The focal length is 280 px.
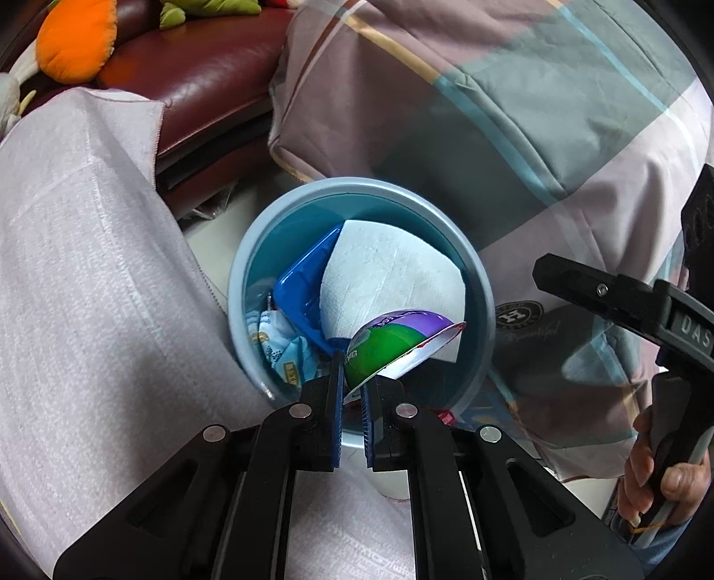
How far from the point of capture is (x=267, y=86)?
0.373 m

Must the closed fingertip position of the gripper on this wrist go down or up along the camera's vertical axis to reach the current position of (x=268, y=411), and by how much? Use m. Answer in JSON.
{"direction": "down", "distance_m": 0.030}

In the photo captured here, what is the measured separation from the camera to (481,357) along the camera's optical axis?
0.715ft

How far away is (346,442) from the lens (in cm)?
16.2

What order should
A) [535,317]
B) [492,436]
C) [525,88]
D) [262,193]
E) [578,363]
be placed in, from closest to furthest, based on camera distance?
[492,436], [525,88], [578,363], [535,317], [262,193]

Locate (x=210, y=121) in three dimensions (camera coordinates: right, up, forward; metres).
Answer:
(-0.225, 0.273, 0.340)

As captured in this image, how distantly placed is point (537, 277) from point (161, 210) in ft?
1.000

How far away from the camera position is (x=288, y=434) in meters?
0.065

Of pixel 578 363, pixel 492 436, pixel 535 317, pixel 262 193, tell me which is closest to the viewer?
pixel 492 436

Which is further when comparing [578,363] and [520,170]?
[578,363]

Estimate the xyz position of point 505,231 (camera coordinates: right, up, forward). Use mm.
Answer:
(154, 58, 236)

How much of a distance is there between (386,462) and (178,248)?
0.828ft

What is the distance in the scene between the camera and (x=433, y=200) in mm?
282

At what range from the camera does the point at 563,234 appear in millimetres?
184

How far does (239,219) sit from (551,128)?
70.4 cm

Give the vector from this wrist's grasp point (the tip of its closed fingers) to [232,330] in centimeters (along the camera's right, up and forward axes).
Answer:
(-7.7, 0.9, 3.6)

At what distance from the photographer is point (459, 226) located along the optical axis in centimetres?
27.8

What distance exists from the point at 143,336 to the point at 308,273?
19.1cm

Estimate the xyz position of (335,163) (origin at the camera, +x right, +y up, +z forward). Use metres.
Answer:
(-0.018, 0.158, 0.315)

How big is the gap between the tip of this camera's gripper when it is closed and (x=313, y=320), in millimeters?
131

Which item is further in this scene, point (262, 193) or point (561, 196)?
point (262, 193)

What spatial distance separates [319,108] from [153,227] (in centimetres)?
21.9

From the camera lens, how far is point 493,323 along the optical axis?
23.0cm

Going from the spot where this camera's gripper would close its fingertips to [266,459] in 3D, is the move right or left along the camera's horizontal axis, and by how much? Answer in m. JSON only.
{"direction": "left", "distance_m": 0.020}

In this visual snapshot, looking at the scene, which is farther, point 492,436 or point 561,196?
point 561,196

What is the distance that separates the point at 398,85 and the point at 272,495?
308mm

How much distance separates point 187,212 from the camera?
0.511 m
